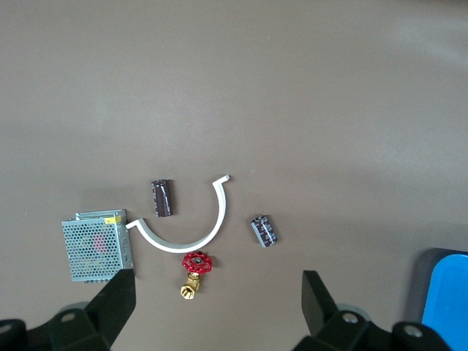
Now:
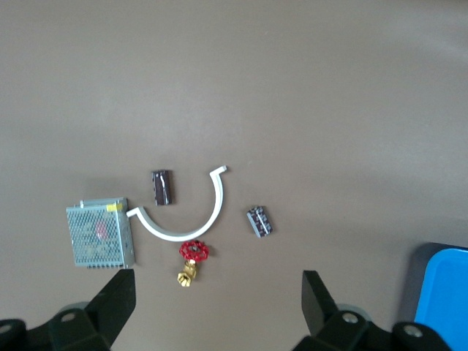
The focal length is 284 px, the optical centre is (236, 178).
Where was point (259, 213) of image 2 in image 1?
[264, 223]
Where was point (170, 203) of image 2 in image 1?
[171, 214]
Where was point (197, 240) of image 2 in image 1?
[199, 251]
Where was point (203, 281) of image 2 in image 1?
[207, 292]
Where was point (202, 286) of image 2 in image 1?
[206, 297]
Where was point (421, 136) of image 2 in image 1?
[425, 142]
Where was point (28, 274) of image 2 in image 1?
[21, 291]
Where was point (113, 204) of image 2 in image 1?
[112, 216]
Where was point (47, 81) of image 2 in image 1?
[38, 88]
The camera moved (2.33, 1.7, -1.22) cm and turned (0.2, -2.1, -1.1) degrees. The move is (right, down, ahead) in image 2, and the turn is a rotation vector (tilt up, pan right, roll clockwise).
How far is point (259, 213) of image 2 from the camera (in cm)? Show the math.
Same point in image 1: (264, 223)
Lens distortion: small
Without the rotation = (264, 223) rotated by (-0.2, 2.1, 1.1) degrees = (274, 225)
Disparity in x = 274 - 259 = 15 px
Pixels from centre = 274 - 236 = 38 px
Depth = (focal length · move right - pixels from centre · move ahead) / disparity = (284 · 2.33 - 38 · (-1.22)) / 15 = (661.72 - (-46.36)) / 15 = 708.08 / 15 = 47.2 cm
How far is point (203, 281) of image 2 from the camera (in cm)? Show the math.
Same point in image 1: (207, 292)
Lens distortion: small
Without the rotation = (207, 292) rotated by (-0.2, 2.1, 1.1) degrees = (215, 292)
Disparity in x = 215 - 203 = 12 px
Pixels from centre = 215 - 236 = -21 px
Depth = (focal length · move right - pixels from centre · move ahead) / disparity = (284 · 2.33 - (-21) · (-1.22)) / 12 = (661.72 - 25.62) / 12 = 636.1 / 12 = 53.0 cm
